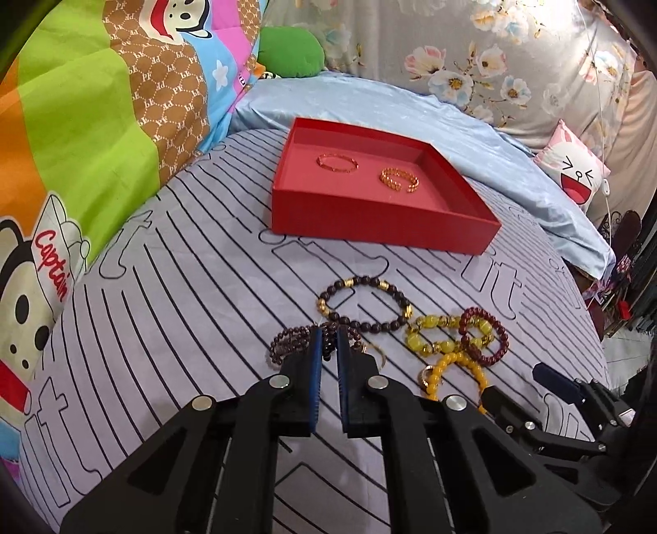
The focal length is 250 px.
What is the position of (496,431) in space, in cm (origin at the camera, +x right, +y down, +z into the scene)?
(4.5, 4.4, 4.6)

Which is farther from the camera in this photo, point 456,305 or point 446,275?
point 446,275

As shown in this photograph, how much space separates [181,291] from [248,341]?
6.9 cm

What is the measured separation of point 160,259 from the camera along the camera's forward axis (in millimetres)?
185

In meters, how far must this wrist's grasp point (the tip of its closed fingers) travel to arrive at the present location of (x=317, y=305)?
0.057

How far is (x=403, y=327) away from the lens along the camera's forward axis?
0.616ft

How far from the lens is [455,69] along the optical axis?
78.1 centimetres

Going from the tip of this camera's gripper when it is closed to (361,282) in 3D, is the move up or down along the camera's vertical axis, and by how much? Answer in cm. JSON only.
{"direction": "up", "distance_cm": 2.2}

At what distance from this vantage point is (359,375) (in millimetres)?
79

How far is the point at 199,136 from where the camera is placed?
1.043ft

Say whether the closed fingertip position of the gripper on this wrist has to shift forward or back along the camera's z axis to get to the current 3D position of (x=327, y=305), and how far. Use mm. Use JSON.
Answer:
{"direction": "forward", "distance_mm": 59}

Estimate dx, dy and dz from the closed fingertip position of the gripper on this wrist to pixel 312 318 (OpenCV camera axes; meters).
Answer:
(-0.011, 0.003, 0.050)

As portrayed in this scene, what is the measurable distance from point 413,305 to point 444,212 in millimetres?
91

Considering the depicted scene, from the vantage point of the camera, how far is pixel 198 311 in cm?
16.5

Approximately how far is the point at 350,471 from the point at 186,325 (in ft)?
0.474

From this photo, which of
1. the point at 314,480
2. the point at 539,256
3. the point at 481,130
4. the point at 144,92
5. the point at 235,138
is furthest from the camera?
the point at 481,130

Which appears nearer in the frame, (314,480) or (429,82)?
(314,480)

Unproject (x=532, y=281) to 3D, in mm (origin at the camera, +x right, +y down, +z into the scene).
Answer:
(273, 20, 255)

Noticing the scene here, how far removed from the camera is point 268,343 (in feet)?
0.530

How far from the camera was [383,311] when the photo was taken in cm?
19.5

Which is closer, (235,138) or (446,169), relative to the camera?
(446,169)

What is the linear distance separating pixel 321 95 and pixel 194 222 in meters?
0.537

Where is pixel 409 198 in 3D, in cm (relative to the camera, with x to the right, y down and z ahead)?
(11.0, -9.2, 32.1)

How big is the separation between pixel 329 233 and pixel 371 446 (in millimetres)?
179

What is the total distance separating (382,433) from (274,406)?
32 millimetres

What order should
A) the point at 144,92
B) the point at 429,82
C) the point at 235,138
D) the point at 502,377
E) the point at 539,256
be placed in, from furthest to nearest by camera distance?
1. the point at 429,82
2. the point at 235,138
3. the point at 539,256
4. the point at 144,92
5. the point at 502,377

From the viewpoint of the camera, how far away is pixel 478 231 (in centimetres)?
23.2
